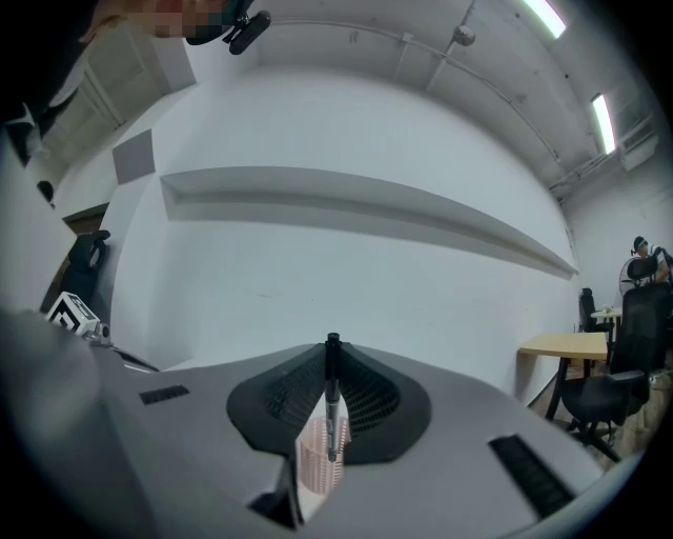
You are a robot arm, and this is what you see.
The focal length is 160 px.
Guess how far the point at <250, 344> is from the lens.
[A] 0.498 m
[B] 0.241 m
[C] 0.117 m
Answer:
A
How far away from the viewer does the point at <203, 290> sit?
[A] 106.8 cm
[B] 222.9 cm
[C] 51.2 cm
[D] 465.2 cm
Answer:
C
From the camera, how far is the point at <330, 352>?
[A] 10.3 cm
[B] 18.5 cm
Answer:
A
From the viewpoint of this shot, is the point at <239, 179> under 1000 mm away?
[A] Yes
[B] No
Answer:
A
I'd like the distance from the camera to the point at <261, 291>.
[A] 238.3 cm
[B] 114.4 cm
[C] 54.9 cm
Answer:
C
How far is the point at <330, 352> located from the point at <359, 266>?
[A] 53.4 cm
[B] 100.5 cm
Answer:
A
